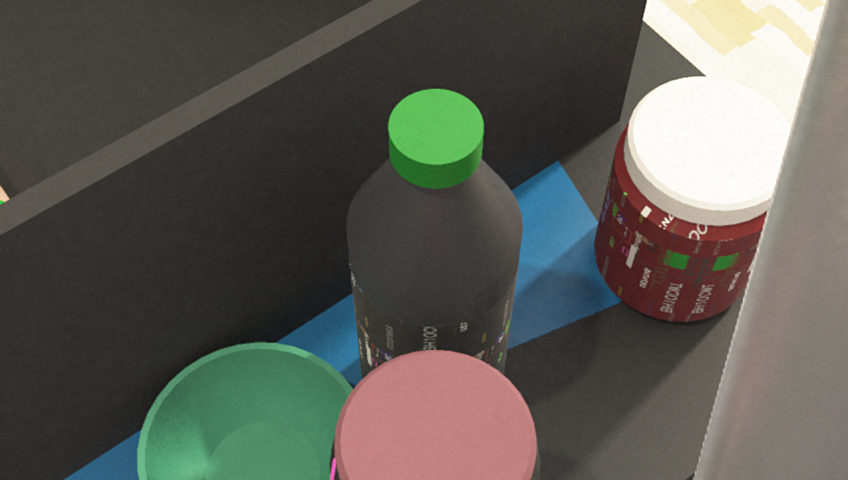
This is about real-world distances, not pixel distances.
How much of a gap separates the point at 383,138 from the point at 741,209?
0.146 metres

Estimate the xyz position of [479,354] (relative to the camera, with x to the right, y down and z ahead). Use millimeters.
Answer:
(21, 44, 436)

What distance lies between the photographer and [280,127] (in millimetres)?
411

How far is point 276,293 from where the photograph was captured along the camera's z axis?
0.495 m

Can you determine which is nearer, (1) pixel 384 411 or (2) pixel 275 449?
(1) pixel 384 411

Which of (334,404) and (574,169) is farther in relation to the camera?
(574,169)

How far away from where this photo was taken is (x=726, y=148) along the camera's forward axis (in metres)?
0.467

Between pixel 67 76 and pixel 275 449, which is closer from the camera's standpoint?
pixel 275 449

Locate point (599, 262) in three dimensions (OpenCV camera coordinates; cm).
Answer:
(8.3, 1.1, 53.7)

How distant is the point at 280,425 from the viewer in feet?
1.642

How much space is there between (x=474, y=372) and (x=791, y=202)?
0.166 metres

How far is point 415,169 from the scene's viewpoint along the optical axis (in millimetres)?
355

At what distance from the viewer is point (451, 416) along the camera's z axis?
0.355 m

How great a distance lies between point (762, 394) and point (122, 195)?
22.3cm

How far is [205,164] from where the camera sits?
398 mm

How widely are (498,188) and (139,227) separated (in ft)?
0.415

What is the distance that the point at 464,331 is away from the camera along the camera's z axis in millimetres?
413
